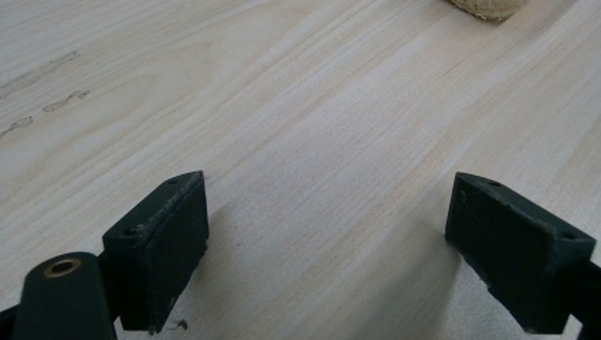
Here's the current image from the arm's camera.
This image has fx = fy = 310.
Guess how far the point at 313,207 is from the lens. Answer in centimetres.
approx. 10.8 cm
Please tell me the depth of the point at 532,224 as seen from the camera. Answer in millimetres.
approx. 64 mm
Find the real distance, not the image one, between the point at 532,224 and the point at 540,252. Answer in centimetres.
approx. 0.6 cm
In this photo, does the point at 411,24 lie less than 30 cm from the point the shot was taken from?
yes
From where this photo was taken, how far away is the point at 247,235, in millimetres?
approx. 103 mm
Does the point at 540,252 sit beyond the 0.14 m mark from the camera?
no
